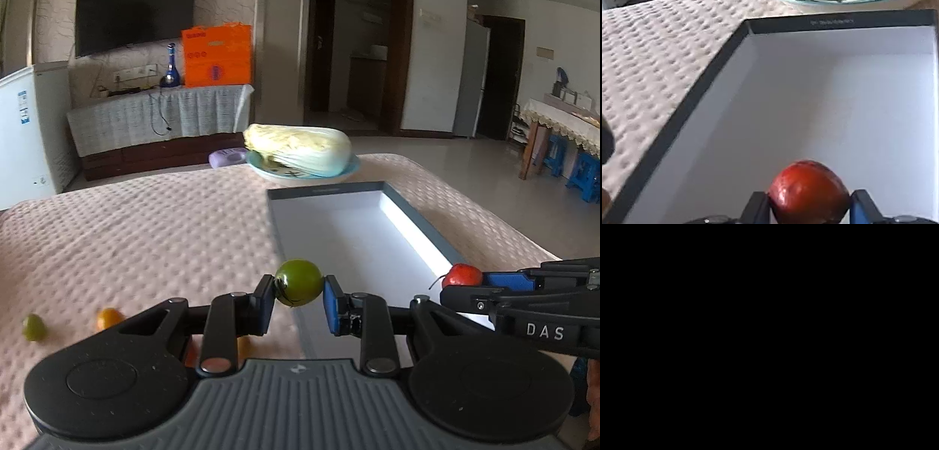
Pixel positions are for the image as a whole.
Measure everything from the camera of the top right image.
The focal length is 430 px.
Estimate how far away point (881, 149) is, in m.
0.282
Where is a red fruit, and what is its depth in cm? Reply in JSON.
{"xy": [808, 207], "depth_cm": 13.7}
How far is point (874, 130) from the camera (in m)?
0.299
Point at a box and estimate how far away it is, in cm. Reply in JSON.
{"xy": [834, 89], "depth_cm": 34.6}
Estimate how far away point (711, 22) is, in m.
0.506
